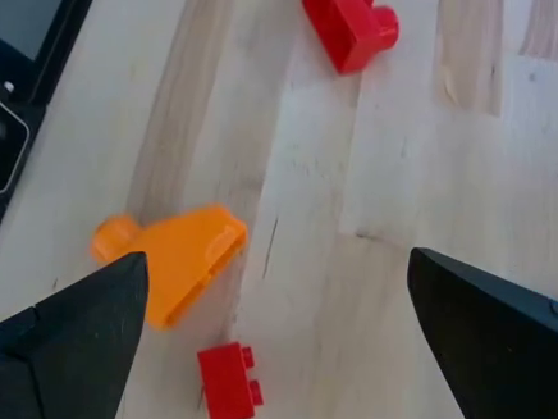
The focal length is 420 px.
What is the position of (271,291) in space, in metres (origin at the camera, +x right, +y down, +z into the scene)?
(-0.004, 0.044, 0.224)

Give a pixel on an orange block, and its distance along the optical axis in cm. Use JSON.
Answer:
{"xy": [173, 263], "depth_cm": 19.3}

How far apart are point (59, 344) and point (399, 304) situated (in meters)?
0.194

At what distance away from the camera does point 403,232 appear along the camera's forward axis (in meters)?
0.239

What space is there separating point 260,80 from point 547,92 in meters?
0.181

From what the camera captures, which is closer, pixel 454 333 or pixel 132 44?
pixel 454 333

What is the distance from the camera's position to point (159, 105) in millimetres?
254

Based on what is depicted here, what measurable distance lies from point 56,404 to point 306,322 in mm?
169

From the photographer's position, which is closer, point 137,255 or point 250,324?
point 137,255

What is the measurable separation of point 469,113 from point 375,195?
8.3 centimetres

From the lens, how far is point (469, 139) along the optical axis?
10.20 inches

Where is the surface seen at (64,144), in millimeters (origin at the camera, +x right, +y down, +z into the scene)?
(-130, -40, 243)

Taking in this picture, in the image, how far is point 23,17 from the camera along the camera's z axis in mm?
268

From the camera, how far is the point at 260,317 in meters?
0.220

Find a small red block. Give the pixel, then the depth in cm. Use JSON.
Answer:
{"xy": [229, 385], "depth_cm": 18.0}

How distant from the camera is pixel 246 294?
22.3 cm

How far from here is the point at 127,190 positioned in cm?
23.6

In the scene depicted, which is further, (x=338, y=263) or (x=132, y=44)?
(x=132, y=44)

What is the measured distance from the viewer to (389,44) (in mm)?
258
